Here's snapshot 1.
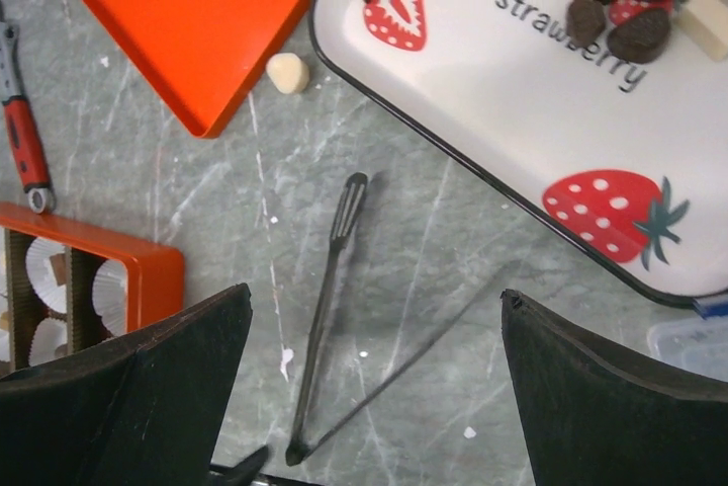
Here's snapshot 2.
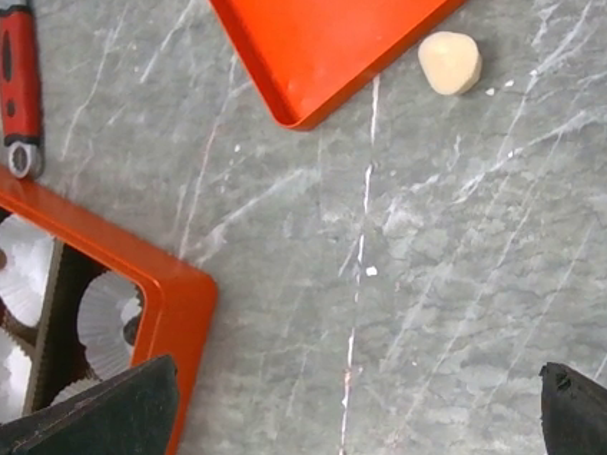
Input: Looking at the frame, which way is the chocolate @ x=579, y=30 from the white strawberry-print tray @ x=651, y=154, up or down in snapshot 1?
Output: up
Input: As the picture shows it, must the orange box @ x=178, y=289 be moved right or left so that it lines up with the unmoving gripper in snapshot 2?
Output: right
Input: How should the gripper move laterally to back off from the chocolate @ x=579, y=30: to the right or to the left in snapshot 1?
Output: left
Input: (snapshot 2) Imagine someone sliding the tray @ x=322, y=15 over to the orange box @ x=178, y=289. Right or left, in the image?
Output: left
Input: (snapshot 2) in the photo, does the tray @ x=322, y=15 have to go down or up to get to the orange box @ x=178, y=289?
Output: down
